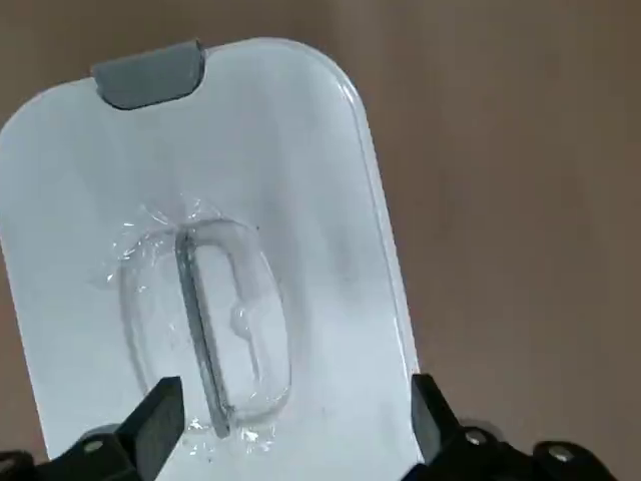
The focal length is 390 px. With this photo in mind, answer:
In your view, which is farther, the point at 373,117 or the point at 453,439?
the point at 373,117

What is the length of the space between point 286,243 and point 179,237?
0.06 metres

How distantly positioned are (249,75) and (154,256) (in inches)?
4.63

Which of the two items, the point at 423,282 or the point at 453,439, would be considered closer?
the point at 453,439

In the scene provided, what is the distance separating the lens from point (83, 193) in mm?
227

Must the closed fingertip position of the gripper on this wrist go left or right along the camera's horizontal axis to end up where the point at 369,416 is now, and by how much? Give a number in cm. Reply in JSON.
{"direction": "right", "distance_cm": 3.6}

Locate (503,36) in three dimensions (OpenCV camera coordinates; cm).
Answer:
(10.3, -11.7, 21.8)

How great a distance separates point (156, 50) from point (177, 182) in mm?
76

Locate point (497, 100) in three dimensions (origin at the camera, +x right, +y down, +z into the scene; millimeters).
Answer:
(100, -81, 220)

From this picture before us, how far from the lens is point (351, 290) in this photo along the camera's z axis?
221 mm

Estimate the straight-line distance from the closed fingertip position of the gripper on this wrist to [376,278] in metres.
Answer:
0.08

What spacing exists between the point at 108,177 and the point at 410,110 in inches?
7.06

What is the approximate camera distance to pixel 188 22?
0.22 meters

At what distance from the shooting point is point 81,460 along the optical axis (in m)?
0.09

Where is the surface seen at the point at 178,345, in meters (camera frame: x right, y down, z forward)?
(-0.084, 0.061, 0.227)

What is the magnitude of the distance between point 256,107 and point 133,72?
0.07 metres

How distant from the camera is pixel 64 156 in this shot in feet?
0.74

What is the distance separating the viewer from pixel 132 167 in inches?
8.86

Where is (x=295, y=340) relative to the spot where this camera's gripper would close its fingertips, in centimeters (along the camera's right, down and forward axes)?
(-0.6, 0.2, 6.8)

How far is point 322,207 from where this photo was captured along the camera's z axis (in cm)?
22.1

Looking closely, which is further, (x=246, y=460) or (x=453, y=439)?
(x=246, y=460)

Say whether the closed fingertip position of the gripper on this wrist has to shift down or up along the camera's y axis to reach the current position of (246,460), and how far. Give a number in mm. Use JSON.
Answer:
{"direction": "down", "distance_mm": 73}

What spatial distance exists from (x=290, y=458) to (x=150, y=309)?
0.12 m

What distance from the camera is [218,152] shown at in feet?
0.73

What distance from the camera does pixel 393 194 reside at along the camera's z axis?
0.727ft
